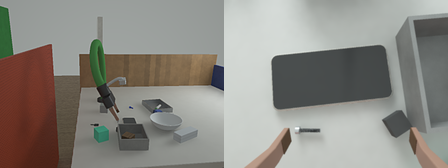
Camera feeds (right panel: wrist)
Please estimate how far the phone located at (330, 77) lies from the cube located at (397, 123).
95 mm
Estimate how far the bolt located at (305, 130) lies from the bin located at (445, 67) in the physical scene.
192 mm
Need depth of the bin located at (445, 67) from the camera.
222 mm
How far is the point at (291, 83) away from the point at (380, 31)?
134 mm
